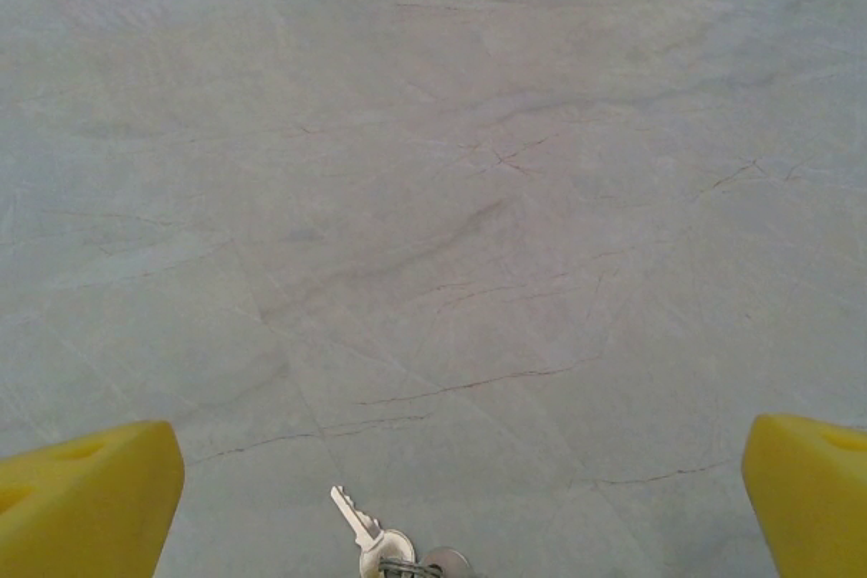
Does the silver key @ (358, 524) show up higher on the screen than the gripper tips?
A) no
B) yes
A
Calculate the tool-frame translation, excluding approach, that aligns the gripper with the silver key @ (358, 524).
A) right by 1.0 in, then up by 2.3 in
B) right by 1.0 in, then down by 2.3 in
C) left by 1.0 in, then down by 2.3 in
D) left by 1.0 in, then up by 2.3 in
C
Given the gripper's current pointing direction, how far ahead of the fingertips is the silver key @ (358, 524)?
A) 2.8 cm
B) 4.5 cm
A
